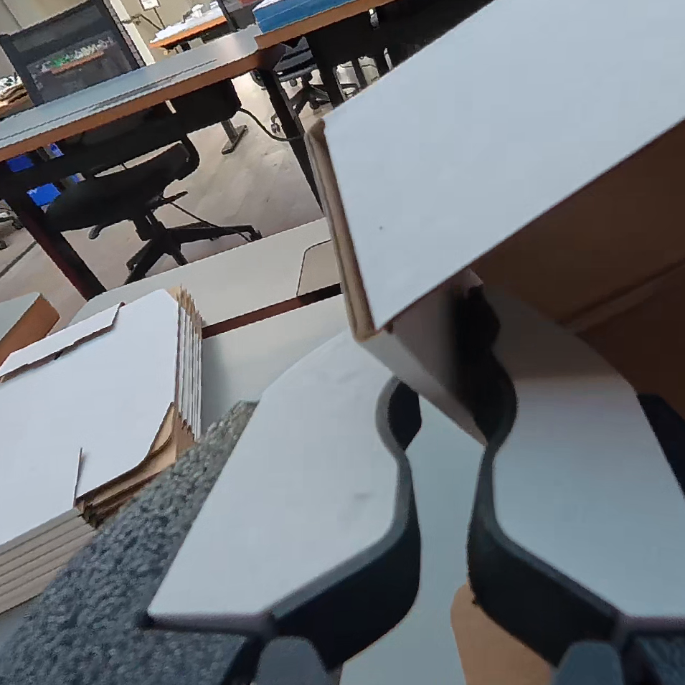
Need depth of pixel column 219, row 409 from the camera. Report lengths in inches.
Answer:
16.9
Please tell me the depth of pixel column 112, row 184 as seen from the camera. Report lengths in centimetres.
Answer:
238.7
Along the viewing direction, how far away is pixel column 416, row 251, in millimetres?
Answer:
86
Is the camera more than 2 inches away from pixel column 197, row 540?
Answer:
yes
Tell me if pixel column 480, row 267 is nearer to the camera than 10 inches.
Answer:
yes
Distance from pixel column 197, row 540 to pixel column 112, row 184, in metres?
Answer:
2.527
